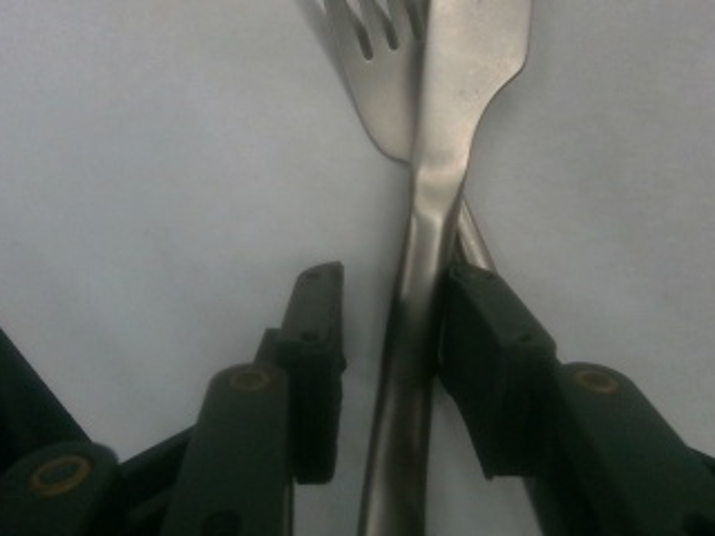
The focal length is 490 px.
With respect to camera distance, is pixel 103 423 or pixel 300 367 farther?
pixel 103 423

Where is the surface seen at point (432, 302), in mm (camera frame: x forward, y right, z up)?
(89, 14, -6)

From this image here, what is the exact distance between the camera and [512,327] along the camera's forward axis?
7.1 cm

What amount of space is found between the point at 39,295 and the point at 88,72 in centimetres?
5.2

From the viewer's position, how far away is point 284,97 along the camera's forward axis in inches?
4.28

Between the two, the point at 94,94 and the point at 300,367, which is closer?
the point at 300,367

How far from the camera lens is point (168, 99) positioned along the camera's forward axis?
0.11m

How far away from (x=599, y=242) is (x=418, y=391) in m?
0.06

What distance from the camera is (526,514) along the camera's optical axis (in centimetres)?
11.3

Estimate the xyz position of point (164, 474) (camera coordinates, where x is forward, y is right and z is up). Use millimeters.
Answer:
(63, -25, -27)

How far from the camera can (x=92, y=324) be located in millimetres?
112

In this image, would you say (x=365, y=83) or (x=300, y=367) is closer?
(x=300, y=367)

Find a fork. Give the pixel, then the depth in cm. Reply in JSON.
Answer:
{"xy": [365, 68], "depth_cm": 10.6}

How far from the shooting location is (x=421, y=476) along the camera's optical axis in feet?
0.29

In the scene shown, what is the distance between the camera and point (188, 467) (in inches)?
2.04

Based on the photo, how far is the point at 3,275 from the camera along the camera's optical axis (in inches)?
4.37

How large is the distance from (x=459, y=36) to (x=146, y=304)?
0.09m

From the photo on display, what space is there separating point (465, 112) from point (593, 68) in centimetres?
3.4

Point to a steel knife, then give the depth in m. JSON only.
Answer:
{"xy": [427, 278], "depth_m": 0.088}
